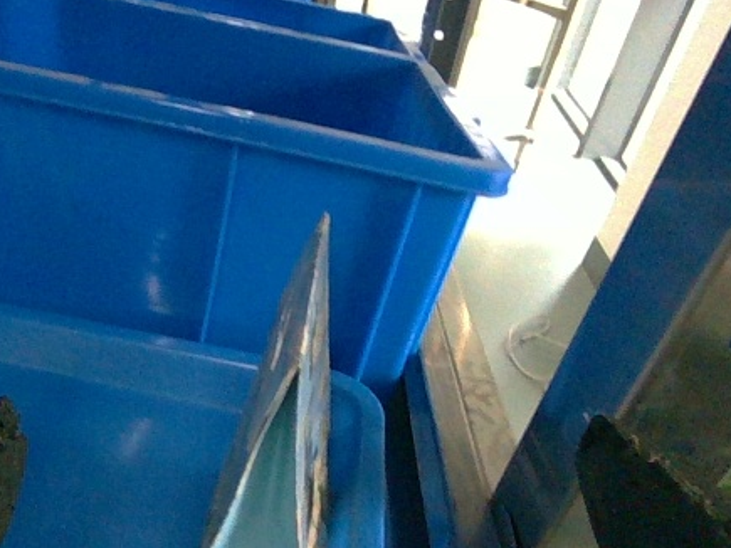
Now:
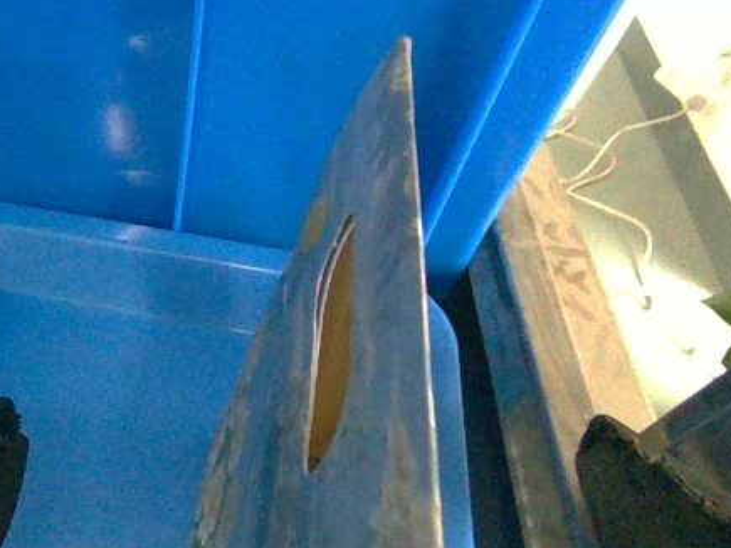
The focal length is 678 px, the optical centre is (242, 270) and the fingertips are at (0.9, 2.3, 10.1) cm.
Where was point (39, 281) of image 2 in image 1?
[103, 372]
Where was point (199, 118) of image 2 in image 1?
[220, 274]
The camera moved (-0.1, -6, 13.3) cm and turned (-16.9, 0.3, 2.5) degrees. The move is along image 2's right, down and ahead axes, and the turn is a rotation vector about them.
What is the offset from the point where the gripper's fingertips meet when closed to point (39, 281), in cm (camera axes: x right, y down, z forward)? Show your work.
Match in image 1: (103, 372)
Lens distortion: small
Corrected for the turn = (103, 372) rotated by (16.9, -0.3, -2.5) degrees = (100, 177)
Shift in y = 177 - 281 = -104 px
Pixels from centre = 177 - 270 = -93 px
Depth = (focal length * move down - pixels from centre * move ahead) / shift = (678 * (-6) - (-93) * 13.3) / (-104) = (-4068 - (-1236.9)) / (-104) = -2831.1 / (-104) = 27.2 cm
Right of the camera = (x - centre x) * depth / focal length = (39 - 242) * 27.2 / 678 = -8.1 cm
Down from the camera = (y - centre y) * depth / focal length = (281 - 270) * 27.2 / 678 = 0.4 cm
Offset = (right, down, depth) - fingertips = (-8.1, 0.4, 27.2) - (0.9, 2.3, 10.1) = (-9.0, -1.9, 17.1) cm
Between the fingers? no
